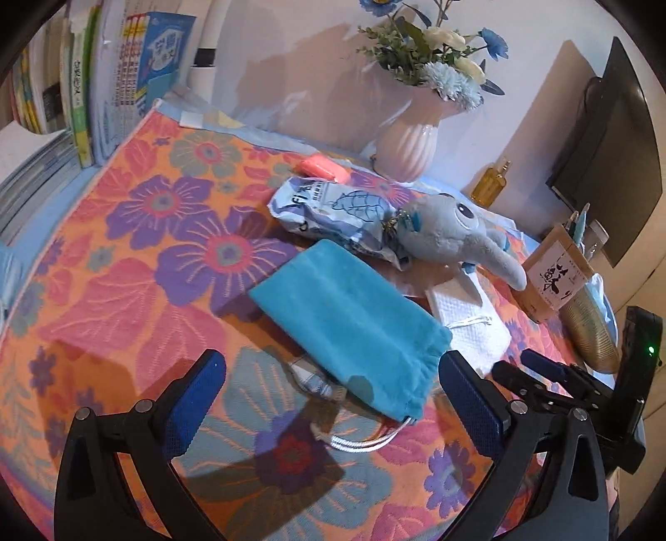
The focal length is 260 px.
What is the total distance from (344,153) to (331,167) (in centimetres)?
16.0

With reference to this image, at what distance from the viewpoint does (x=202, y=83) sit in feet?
0.858

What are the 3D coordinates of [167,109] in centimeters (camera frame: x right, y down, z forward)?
(-22.9, -23.5, 24.5)

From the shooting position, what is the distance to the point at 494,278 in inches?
11.96

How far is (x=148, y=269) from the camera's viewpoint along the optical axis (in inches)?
5.88

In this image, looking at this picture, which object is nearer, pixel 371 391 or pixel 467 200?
pixel 371 391

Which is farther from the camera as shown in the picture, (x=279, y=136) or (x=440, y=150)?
(x=440, y=150)

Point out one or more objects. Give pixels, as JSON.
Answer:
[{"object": "blue pouch", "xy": [350, 325]}]

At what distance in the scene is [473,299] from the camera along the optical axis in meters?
0.198

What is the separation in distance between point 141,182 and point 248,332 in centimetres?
20.3

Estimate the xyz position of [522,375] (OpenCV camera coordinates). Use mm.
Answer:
(148, 76, 145)

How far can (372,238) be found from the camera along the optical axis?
7.98 inches

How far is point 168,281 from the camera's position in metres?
0.150

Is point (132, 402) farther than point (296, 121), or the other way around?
point (296, 121)

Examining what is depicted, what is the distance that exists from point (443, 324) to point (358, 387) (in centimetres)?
9.5

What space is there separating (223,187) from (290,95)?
0.257m

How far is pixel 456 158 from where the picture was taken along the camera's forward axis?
461mm

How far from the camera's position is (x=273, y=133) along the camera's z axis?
0.386 metres
